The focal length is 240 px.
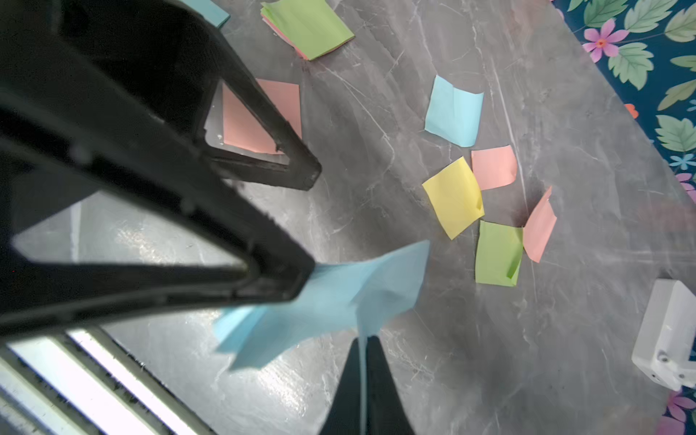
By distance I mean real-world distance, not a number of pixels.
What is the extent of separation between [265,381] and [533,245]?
1.185 feet

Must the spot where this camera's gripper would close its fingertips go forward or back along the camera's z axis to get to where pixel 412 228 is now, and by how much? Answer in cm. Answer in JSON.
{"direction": "forward", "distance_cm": 20.1}

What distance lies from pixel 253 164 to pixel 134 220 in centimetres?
19.7

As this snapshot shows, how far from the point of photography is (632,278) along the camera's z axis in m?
0.380

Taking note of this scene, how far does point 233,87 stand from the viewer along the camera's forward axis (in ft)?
0.306

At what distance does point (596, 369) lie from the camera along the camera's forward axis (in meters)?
0.344

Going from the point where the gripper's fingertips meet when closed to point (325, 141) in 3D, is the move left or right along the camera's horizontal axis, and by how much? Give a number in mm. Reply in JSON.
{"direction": "left", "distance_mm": 36}

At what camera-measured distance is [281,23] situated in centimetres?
27.6

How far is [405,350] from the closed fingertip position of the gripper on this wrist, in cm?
21.4

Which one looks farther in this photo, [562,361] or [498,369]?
[562,361]

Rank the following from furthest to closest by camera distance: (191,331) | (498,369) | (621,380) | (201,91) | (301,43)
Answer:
(621,380), (498,369), (301,43), (191,331), (201,91)

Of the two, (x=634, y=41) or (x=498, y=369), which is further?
(x=634, y=41)

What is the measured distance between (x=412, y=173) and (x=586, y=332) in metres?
0.330

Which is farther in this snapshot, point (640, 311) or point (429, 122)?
point (640, 311)

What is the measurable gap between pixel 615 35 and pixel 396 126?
0.399 meters

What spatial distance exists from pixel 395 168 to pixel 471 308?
0.188 m

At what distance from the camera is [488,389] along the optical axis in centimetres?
29.9

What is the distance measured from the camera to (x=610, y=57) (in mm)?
399

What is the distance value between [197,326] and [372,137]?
0.260 m

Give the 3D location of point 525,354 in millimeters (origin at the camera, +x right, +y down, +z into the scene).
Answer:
(219, 172, 318)

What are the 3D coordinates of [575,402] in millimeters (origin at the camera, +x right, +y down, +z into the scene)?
(295, 240, 329)

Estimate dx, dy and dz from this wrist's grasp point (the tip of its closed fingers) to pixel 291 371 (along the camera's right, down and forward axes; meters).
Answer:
(-0.066, 0.099, 0.152)

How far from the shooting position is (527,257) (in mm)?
334

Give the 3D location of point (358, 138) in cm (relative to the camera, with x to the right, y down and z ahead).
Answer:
(0.2, -8.3, 29.1)

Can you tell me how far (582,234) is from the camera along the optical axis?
0.363 metres

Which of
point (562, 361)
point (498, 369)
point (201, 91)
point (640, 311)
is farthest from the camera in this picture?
point (640, 311)

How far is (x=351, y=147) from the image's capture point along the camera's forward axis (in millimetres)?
288
